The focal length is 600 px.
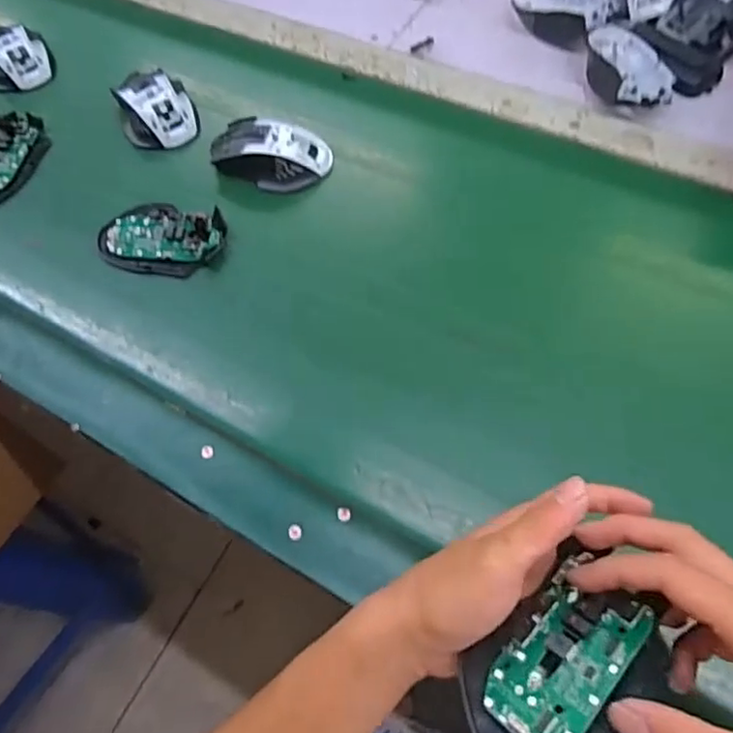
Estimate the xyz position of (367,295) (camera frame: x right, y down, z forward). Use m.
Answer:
(0.000, -0.080, 0.614)

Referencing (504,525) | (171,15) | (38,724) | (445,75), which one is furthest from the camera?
(38,724)

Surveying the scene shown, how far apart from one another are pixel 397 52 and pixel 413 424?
0.41 m

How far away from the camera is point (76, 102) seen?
1.977 ft

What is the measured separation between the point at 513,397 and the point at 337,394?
184 millimetres

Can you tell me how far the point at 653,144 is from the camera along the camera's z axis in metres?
0.56

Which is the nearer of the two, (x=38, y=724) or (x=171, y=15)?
(x=171, y=15)

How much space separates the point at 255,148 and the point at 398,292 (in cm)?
20.5

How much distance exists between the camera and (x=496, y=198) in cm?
60.3

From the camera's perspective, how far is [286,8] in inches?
26.86

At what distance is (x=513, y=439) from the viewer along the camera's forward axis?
640mm

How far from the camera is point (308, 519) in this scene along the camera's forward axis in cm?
42.4

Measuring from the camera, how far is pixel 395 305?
0.62m

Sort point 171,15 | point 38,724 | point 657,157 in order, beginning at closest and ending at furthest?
1. point 657,157
2. point 171,15
3. point 38,724

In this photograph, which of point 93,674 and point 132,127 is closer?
point 132,127

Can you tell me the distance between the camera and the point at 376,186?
23.11 inches

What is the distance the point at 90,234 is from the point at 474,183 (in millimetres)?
377

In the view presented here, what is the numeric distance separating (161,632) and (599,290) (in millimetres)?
912

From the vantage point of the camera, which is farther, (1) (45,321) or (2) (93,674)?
(2) (93,674)

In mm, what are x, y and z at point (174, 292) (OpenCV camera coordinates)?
(-165, -68, 504)

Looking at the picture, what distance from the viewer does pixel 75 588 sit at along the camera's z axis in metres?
1.05

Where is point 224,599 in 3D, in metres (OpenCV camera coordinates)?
(-0.248, 0.386, 1.097)

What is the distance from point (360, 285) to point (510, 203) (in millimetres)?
175
